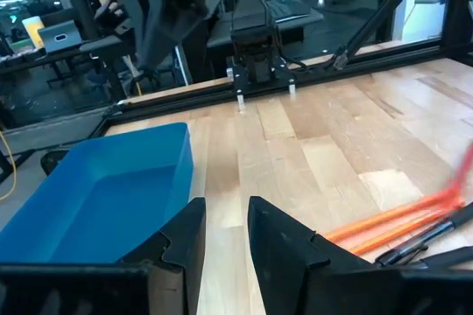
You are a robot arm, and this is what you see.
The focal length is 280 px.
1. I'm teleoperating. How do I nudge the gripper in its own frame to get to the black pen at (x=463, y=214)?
Right: 0.222 metres, then down: 0.075 metres, then forward: 0.122 metres.
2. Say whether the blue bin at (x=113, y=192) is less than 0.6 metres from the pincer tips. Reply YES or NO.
YES.
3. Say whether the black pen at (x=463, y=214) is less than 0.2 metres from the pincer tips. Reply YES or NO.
NO.
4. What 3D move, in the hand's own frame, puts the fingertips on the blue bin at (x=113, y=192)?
Left: 0.144 metres, then down: 0.135 metres, then forward: 0.284 metres.
